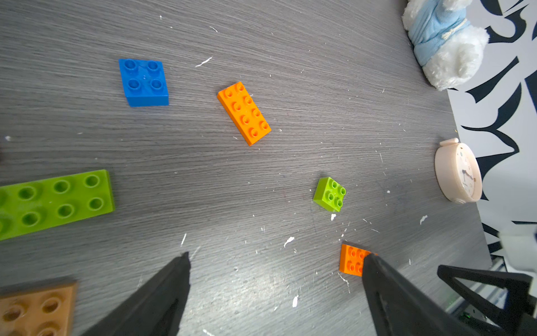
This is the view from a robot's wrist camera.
**Question:** Find the left/right offset of the blue square brick relative to the tips of the gripper. (Unit: mm) Digits only. Count left as positive.
**Answer:** +111

**Question:** How far laterally do the gripper fingers have to travel to be aligned with the long green plate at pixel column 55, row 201, in mm? Digits only. Positive means left.
**Answer:** +150

**Question:** in gripper-cam coordinates, is the blue square brick an up move or a down move?
**Answer:** up

**Question:** By how much should the gripper move forward to bring its tips level with the blue square brick, in mm? Digits only.
**Answer:** 110

**Question:** How far should I advance the hand so its fingertips are level with the long green plate, in mm? Digits only.
**Answer:** 41

